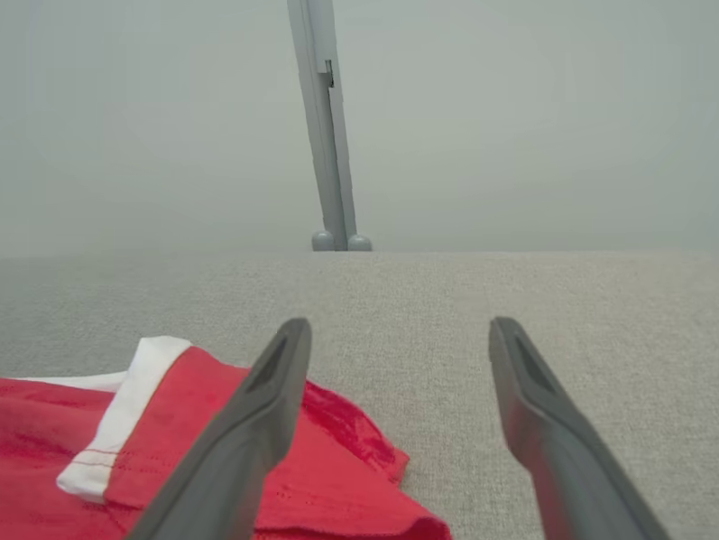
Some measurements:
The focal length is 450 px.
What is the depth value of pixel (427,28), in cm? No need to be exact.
59 cm.
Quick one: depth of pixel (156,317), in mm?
354 mm.
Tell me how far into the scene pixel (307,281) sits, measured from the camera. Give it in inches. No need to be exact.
15 in.
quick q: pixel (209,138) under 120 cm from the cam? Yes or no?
Yes.
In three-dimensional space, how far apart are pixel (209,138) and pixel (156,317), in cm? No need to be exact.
46 cm.
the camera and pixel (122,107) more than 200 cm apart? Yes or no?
No.
